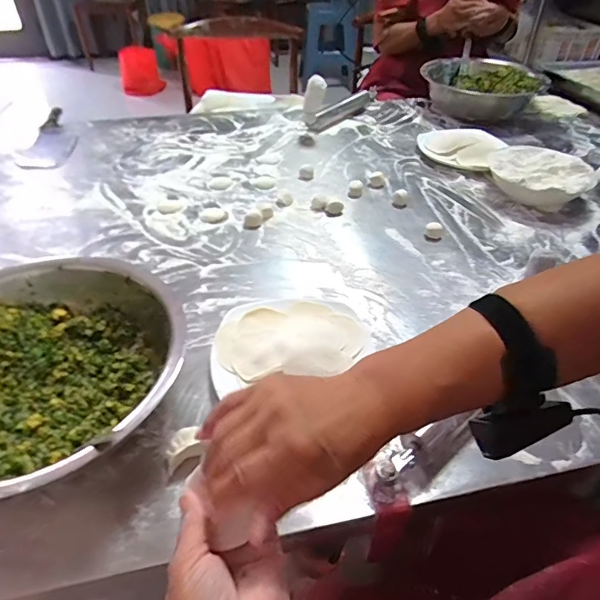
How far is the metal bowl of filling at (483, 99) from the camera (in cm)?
107.9
